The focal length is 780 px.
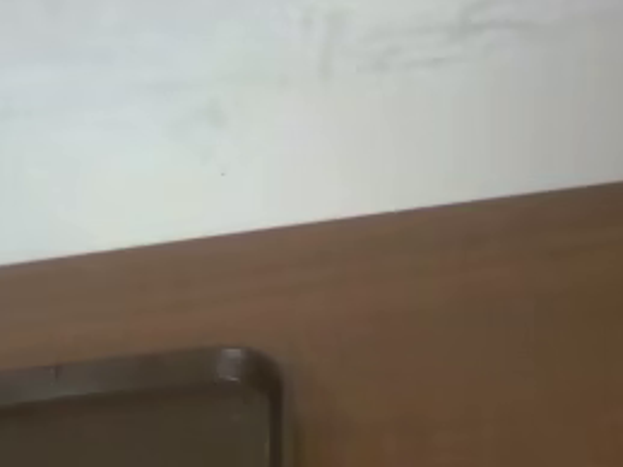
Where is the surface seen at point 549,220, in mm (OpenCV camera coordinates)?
(173, -9, 582)

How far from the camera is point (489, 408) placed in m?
0.39

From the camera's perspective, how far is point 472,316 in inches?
18.72

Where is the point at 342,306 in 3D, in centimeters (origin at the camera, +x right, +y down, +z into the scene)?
(2.0, 4.8, 50.5)

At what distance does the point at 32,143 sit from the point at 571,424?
17.43 inches

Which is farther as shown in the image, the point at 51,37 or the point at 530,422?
the point at 51,37

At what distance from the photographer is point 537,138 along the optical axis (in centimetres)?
61.8

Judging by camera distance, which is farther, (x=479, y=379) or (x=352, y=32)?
(x=352, y=32)

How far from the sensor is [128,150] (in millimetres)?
610

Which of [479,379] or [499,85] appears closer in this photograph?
[479,379]

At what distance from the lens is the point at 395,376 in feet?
1.41

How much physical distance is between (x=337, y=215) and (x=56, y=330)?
24.0cm

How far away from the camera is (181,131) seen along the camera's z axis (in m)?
0.61

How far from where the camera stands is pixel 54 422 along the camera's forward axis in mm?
431

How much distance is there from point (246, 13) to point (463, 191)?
0.22 metres

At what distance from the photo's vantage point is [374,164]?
623 mm

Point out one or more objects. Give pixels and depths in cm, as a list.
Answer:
- pale wall (111, 32): 57.4 cm

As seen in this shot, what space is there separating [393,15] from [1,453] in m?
0.40
